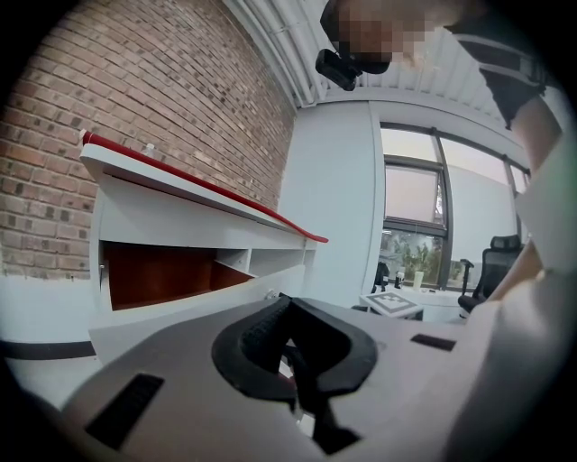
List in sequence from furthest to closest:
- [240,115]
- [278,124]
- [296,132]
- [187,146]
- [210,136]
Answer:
[296,132], [278,124], [240,115], [210,136], [187,146]

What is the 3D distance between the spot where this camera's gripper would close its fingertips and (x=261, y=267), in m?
0.854

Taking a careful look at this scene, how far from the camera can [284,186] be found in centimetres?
159.3

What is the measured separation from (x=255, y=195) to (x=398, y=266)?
1702 mm

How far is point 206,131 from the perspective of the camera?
66.1cm

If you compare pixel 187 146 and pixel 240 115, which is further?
pixel 240 115

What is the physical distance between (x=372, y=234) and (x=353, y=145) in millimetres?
1021

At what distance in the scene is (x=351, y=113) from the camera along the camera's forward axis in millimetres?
1376

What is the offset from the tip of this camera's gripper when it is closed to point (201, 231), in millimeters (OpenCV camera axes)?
(-163, -53, 115)

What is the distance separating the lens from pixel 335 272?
4.080 feet

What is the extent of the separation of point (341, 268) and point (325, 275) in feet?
0.541

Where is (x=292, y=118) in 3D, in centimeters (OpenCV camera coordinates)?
(8.1, -157.9, 159.3)

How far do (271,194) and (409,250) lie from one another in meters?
1.686

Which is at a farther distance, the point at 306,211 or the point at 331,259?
the point at 306,211

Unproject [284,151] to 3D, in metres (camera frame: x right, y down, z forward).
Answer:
(-0.029, -0.988, 1.541)

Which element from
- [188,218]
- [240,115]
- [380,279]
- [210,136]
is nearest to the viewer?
[188,218]

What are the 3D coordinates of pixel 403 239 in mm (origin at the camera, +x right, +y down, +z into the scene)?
(1328, 96, 1275)

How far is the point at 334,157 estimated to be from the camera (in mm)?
1389

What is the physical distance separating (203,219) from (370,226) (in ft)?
4.406

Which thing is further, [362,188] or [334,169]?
[334,169]

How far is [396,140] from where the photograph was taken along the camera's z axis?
1.406 metres

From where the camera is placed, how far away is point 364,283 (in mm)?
1124

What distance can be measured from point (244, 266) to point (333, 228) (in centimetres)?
112.7

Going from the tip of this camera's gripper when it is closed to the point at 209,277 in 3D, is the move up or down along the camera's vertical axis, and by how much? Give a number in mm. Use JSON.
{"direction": "down", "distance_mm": 89}

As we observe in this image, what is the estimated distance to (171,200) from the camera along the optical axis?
0.167 metres

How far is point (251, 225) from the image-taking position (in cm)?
35.1

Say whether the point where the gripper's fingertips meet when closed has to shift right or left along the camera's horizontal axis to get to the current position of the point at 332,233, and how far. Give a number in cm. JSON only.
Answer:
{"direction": "right", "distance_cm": 44.1}
